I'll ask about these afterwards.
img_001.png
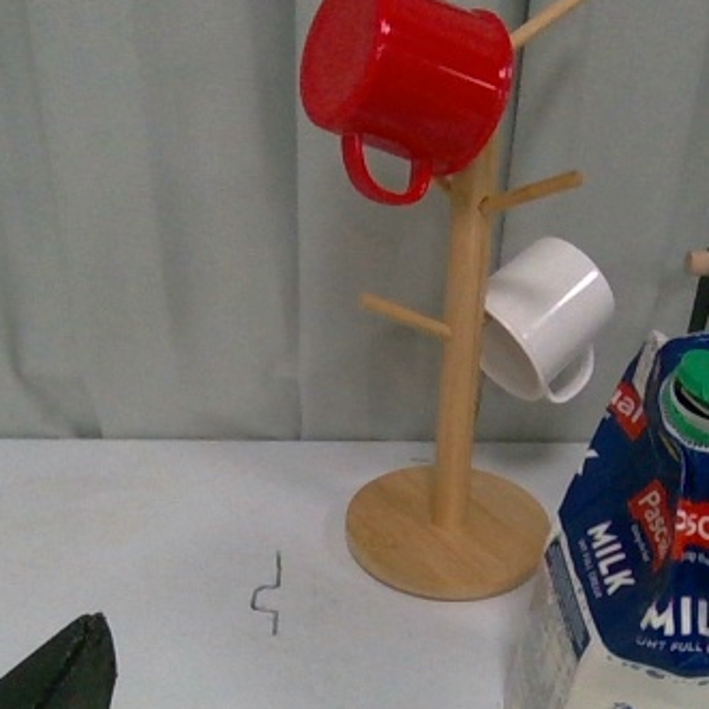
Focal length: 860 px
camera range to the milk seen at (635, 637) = 29.4cm
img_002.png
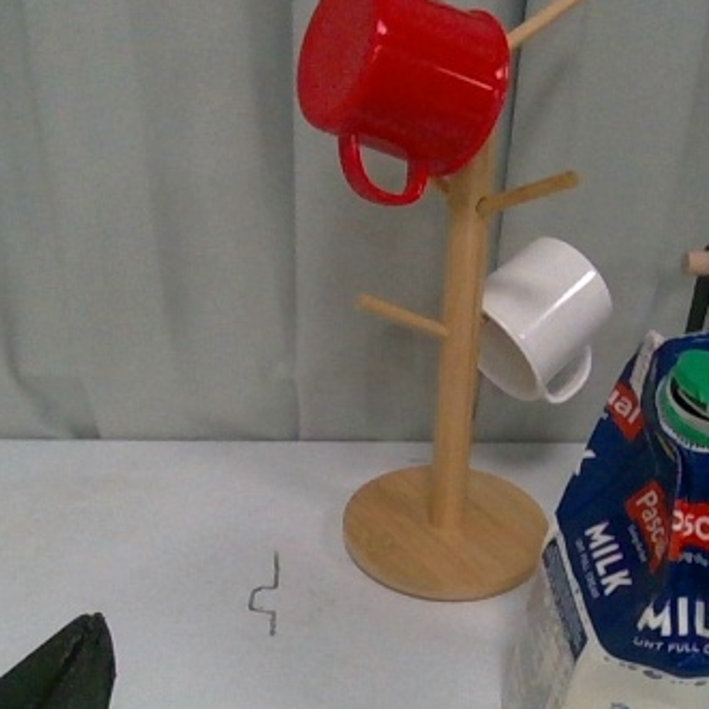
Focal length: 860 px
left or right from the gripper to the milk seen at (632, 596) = right
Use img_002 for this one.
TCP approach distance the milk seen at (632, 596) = 16.1cm
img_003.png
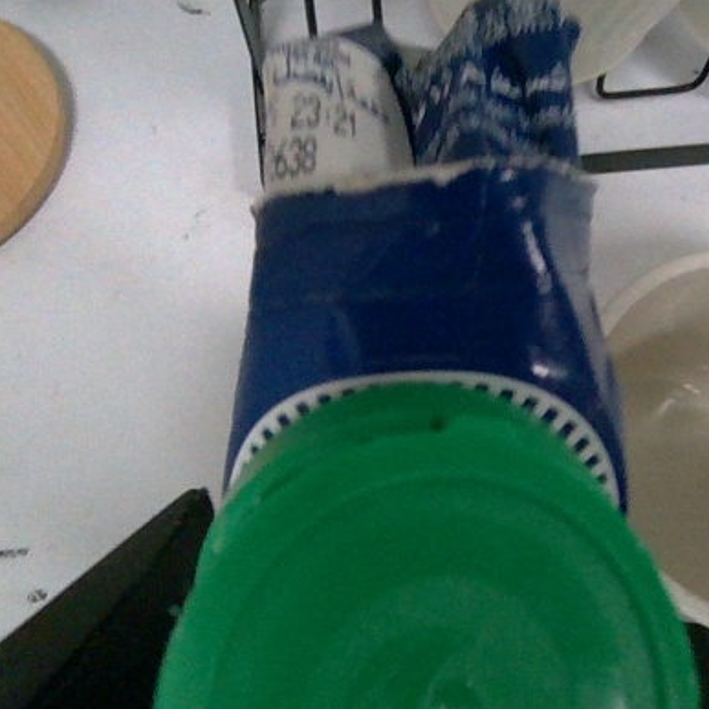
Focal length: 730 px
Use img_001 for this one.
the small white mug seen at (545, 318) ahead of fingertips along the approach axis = 35.4cm
